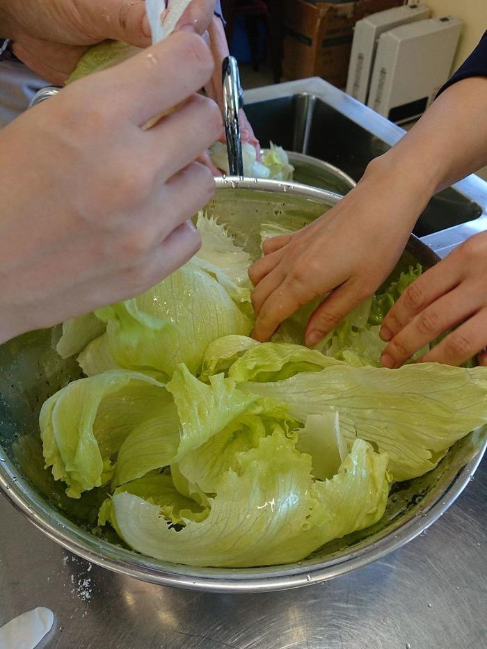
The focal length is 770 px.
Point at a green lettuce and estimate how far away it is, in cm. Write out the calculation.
Pixel: (263, 510)
Endpoints: (125, 539), (388, 481)
Apparent size = √((388 - 125)² + (539 - 481)²) = 269 px
Physical size ≈ 19.0 cm
Depth = focal length · physical size / apparent size = 770 · 19.0 / 269 = 54.4 cm
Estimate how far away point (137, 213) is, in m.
0.431
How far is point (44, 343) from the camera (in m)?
0.652
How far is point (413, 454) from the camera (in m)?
0.577
